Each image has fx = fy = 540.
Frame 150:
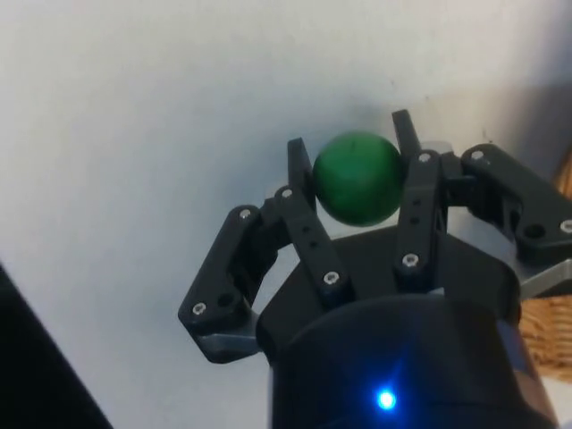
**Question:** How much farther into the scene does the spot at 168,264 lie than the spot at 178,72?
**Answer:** ~93 mm.

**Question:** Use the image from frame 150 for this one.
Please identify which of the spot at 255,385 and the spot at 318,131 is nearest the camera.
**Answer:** The spot at 318,131.

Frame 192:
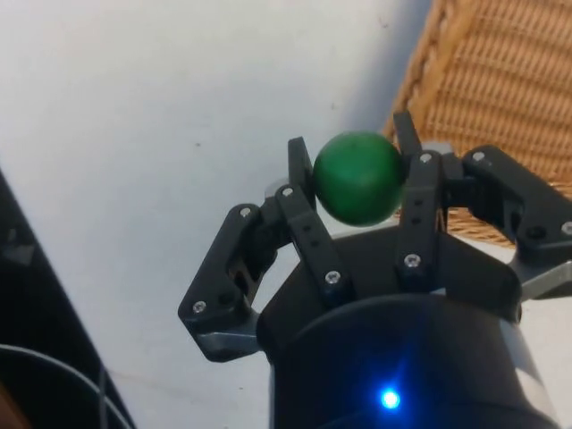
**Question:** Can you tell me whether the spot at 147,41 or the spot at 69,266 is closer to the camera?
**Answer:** The spot at 147,41.

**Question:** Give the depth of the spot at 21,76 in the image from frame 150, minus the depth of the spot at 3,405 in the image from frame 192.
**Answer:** -464 mm.

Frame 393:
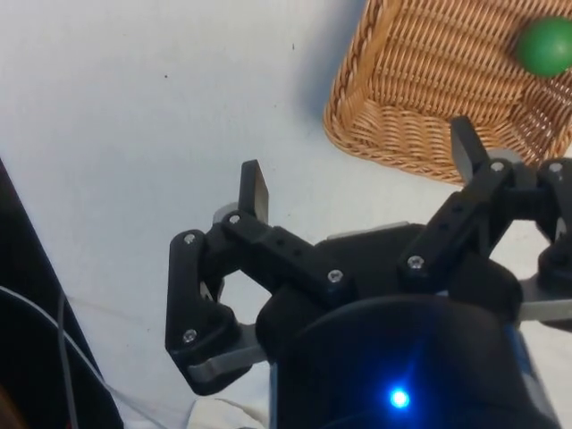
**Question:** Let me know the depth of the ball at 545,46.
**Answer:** ~400 mm.

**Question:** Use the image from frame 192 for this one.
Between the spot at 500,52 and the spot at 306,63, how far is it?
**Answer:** ~131 mm.

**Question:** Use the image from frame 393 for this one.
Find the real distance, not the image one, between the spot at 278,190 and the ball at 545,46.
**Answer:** ~269 mm.

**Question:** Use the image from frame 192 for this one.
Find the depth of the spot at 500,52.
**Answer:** ~363 mm.

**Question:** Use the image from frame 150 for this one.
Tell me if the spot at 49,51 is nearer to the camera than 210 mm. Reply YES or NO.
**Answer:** NO.

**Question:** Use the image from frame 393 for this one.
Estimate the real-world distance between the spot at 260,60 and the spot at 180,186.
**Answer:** ~162 mm.

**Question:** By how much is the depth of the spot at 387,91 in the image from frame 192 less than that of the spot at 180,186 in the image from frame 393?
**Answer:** 156 mm.

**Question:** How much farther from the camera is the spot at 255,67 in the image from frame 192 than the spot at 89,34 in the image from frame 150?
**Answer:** 122 mm.

